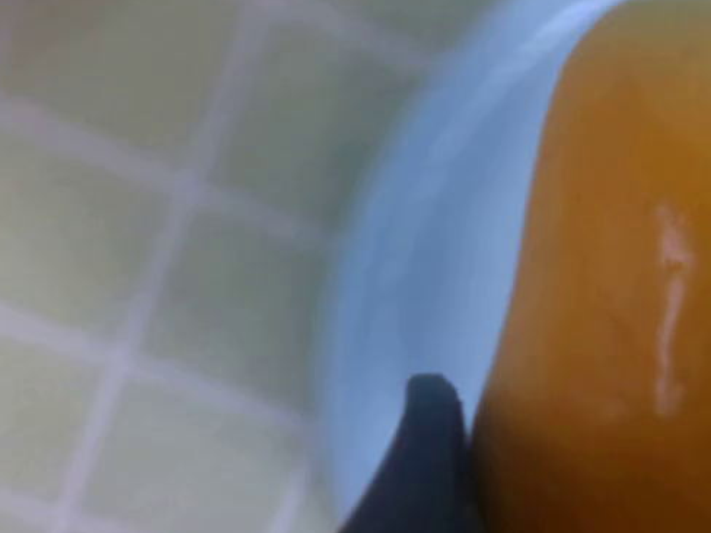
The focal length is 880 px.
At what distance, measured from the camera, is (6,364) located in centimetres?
20.6

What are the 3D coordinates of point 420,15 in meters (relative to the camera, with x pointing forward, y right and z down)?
(0.188, 0.014, -0.053)

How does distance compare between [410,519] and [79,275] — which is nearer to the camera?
[410,519]

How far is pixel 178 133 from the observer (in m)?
0.196

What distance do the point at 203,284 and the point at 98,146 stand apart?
0.038 m

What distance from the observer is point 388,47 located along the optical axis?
18.9 centimetres

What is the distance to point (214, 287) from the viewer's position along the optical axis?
0.203 metres

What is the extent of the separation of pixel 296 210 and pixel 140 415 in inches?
2.51

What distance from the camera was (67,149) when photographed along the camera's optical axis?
19.5cm

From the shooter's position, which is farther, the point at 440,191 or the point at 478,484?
the point at 440,191

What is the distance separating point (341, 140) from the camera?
0.636 feet

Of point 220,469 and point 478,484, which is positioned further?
point 220,469

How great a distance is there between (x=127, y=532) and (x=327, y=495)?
0.161 ft

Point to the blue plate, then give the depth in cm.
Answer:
(399, 248), 19.5 cm

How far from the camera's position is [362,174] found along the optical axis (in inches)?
7.64

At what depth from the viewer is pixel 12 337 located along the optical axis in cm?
20.4

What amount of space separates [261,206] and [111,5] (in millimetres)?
52

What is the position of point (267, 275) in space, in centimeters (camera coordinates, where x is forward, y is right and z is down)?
(20.2, -2.0, 0.2)

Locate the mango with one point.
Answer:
(676, 308)
